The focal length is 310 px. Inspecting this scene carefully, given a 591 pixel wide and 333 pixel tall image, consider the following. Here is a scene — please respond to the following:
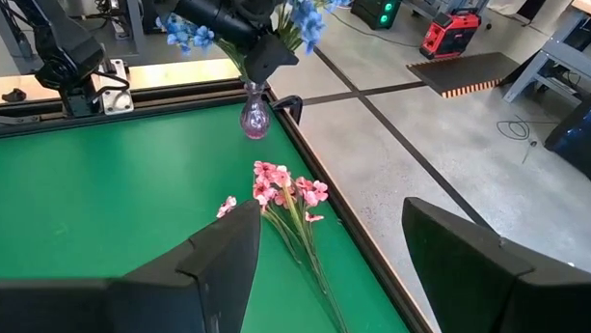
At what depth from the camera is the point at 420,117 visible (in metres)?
2.260

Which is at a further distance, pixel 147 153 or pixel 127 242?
pixel 147 153

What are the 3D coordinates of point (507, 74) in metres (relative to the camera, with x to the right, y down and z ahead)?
(2.012, -0.868, 2.914)

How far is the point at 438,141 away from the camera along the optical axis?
2.102 m

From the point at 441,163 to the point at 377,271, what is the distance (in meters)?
1.681

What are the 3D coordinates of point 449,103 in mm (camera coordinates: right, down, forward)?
(1221, -496, 2449)

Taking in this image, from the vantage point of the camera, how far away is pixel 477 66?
9.695 feet

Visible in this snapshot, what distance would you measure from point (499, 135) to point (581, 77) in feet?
2.541

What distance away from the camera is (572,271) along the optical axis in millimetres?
62

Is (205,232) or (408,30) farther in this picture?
(408,30)

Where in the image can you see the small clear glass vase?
[254, 116]

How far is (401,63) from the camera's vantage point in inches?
108.62

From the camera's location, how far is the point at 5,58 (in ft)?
5.770

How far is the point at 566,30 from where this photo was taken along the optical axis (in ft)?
7.192

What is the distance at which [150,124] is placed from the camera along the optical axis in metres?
0.617

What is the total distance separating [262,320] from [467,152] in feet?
6.769

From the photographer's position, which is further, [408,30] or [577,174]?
[408,30]

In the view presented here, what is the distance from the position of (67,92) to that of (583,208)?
258.4 cm
